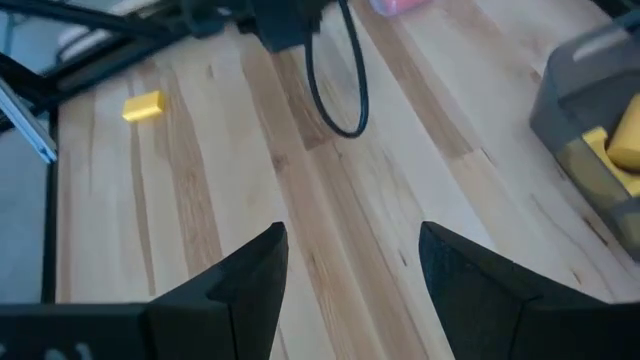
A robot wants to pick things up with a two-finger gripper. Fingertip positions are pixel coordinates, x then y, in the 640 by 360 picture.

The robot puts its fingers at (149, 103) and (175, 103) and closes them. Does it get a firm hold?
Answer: No

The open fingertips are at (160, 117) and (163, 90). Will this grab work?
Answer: Yes

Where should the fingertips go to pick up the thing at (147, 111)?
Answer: [[127, 132], [162, 86]]

